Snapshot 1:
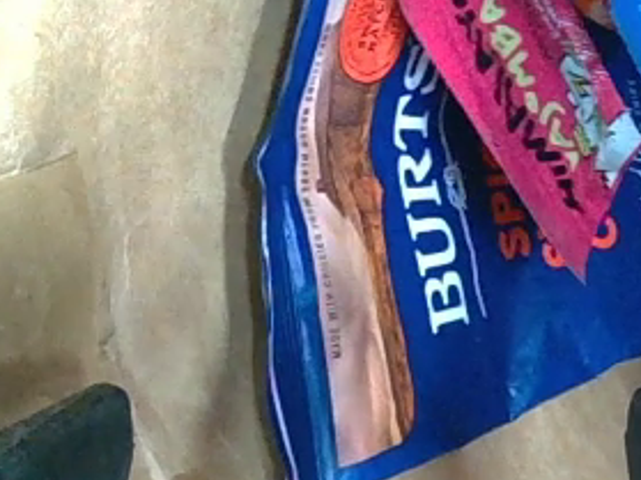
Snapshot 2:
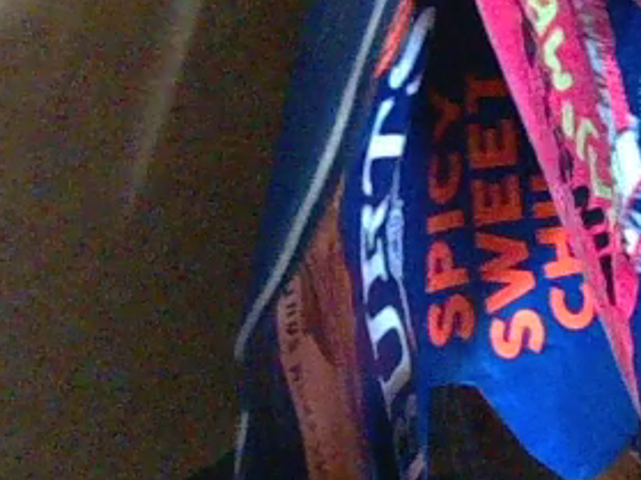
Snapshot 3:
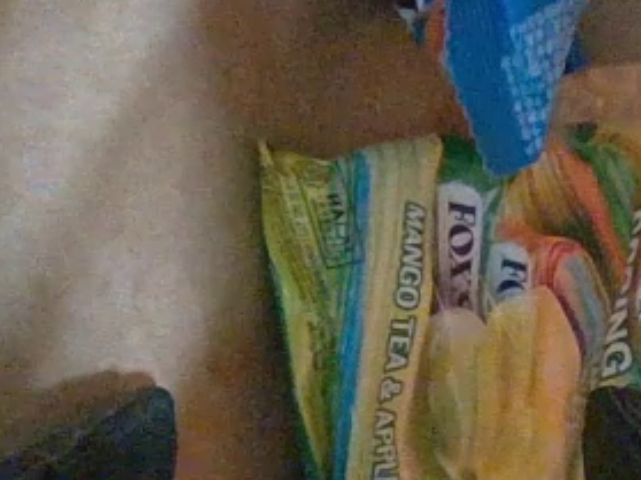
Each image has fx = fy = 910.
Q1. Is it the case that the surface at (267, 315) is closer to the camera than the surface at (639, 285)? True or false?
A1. true

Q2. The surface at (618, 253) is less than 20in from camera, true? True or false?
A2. true

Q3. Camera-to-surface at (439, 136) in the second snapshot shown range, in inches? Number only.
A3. 7.0

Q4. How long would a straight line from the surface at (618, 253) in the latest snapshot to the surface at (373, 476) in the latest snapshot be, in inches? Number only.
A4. 3.4

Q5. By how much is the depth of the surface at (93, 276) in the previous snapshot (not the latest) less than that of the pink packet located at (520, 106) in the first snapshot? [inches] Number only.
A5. 3.5

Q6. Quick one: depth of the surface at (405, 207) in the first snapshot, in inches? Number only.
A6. 9.4

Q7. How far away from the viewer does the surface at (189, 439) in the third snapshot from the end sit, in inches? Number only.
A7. 7.4

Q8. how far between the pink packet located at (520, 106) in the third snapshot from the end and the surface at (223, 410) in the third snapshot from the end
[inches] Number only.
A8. 4.6

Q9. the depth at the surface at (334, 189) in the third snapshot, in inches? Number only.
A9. 6.7

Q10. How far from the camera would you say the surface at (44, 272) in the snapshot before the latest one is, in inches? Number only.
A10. 6.0

